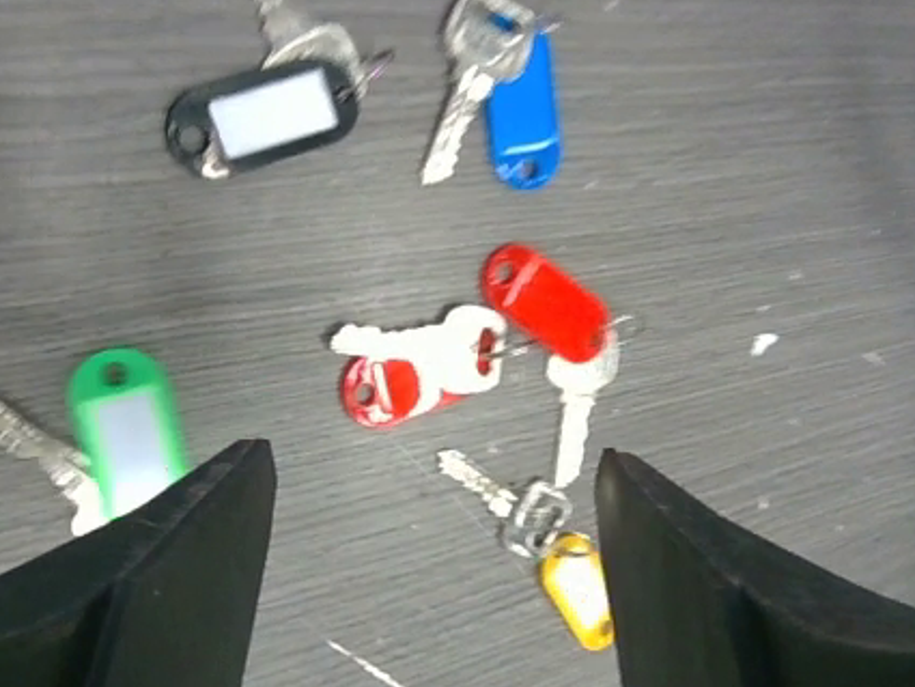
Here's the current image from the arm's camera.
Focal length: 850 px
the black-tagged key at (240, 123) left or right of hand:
Left
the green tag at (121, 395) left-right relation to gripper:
Left
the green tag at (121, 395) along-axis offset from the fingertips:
3.8 cm
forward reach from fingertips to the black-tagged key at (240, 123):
9.1 cm
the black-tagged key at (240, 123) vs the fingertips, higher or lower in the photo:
Higher
